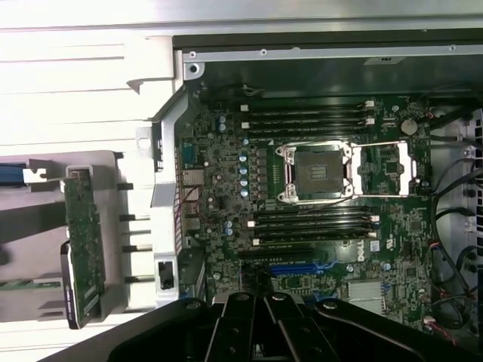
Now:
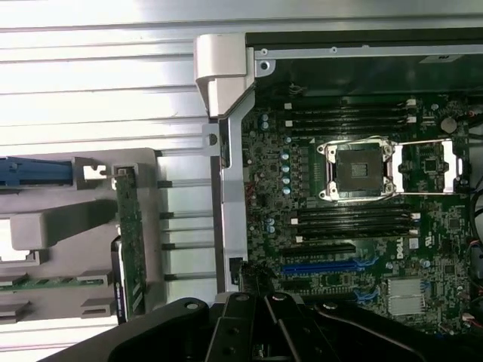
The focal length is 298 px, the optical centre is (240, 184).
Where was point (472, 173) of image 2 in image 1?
[432, 175]
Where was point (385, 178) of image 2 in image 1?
[345, 180]
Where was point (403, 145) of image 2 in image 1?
[362, 146]
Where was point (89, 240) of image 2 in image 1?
[49, 242]
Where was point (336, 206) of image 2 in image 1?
[295, 208]
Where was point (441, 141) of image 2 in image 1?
[397, 143]
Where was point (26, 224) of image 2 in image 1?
out of view
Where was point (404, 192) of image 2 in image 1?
[363, 194]
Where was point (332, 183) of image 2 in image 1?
[291, 185]
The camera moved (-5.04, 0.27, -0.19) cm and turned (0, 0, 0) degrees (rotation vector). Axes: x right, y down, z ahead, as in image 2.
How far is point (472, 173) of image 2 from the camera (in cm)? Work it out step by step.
Match in image 1: (432, 175)
Lens distortion: small
Corrected for the turn = (432, 175) rotated by (0, 0, 0) degrees = (432, 175)
Shift in x = 432 - 472 = -40 px
Pixels from centre = 432 - 240 = 192 px
Depth = (focal length · move right - pixels from centre · move ahead) / shift = (298 · (-5.04) - 192 · (-0.19)) / (-40) = (-1501.92 - (-36.48)) / (-40) = -1465.44 / (-40) = 36.6 cm
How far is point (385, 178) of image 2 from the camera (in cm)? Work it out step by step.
Match in image 1: (345, 180)
Lens distortion: small
Corrected for the turn = (345, 180) rotated by (0, 0, 0) degrees = (345, 180)
Shift in x = 345 - 385 = -40 px
Pixels from centre = 345 - 240 = 105 px
Depth = (focal length · move right - pixels from centre · move ahead) / shift = (298 · (-5.04) - 105 · (-0.19)) / (-40) = (-1501.92 - (-19.95)) / (-40) = -1481.97 / (-40) = 37.0 cm
